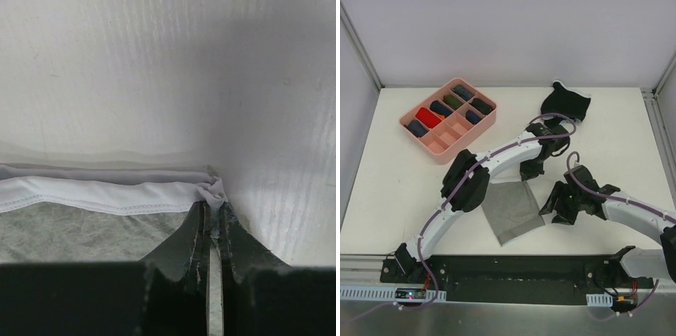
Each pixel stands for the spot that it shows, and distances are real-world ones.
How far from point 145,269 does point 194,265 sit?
0.04 metres

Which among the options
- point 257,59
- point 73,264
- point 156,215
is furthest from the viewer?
point 156,215

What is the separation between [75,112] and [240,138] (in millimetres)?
85

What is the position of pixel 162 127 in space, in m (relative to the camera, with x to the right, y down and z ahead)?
(-0.002, -0.020, 0.152)

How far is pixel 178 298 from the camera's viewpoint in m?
0.05

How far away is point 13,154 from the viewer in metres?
0.20

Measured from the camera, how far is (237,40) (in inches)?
4.64

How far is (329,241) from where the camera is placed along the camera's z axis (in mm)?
152

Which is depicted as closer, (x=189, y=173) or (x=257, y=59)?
(x=257, y=59)

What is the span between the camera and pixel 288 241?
16.2 cm

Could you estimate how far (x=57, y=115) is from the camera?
0.562 feet

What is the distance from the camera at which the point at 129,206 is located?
0.17 metres

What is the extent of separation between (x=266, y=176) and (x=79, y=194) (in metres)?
0.10

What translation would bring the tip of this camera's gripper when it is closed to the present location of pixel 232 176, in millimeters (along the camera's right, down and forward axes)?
(10, -14, 4)

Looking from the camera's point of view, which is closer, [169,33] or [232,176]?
[169,33]

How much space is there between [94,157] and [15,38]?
0.215ft

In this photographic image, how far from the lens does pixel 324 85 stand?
0.373 feet

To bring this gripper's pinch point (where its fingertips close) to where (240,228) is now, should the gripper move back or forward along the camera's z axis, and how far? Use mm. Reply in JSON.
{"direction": "back", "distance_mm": 44}

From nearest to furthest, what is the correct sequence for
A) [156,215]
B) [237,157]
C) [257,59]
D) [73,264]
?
[73,264]
[257,59]
[237,157]
[156,215]

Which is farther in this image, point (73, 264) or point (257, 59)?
point (257, 59)

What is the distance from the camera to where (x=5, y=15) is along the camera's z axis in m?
0.15

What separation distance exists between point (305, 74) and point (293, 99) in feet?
0.04

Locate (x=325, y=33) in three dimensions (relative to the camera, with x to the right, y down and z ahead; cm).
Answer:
(5.7, -4.9, 10.4)

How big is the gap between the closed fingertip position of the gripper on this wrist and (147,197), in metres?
0.04

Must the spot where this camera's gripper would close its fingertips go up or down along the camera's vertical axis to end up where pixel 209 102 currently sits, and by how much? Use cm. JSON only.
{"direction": "up", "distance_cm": 4.7}

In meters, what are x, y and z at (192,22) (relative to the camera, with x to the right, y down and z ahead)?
(0.009, -0.057, 0.121)

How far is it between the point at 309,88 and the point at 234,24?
0.04 m
